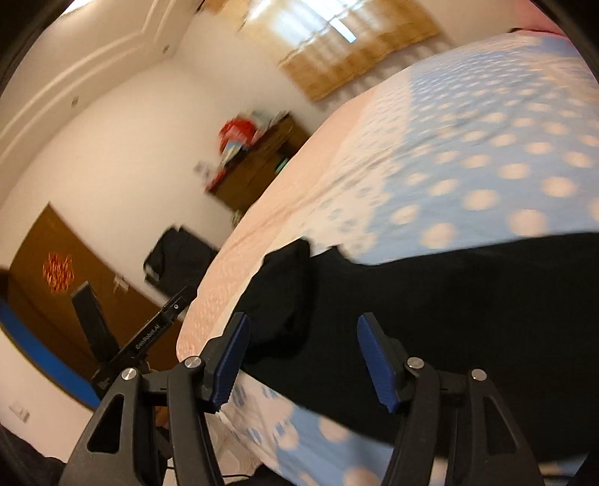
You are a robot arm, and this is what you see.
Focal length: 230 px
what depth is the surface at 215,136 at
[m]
About 2.201 meters.
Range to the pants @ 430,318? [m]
About 0.139 meters.
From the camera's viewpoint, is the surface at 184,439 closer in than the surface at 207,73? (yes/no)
Yes.
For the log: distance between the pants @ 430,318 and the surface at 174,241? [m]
About 2.045 meters.
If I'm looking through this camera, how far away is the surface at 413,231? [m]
About 0.212 meters.
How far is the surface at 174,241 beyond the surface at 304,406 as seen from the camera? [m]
About 1.612 meters.
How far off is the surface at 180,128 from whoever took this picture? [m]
About 1.957 meters.
